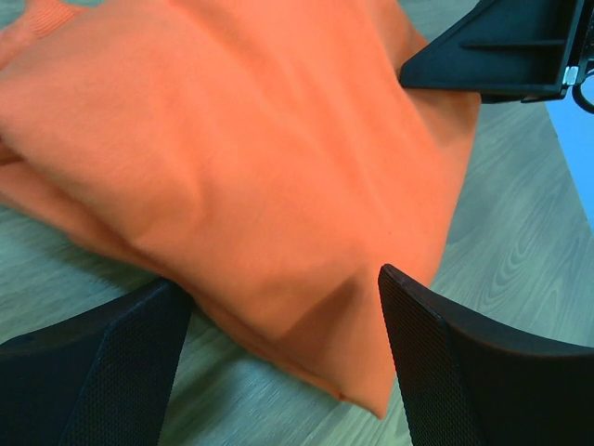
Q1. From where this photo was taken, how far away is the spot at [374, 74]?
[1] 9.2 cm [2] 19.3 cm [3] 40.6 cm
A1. 2

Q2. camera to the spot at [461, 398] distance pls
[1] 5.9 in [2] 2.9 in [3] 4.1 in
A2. 2

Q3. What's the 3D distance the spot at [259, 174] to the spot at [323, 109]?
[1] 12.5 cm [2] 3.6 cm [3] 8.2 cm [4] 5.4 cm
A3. 4

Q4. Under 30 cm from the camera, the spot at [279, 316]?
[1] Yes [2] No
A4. 1

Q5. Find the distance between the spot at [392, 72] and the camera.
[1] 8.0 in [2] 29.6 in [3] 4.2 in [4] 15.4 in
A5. 1

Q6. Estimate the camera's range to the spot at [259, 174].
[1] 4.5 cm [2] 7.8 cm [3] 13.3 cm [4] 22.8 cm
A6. 3

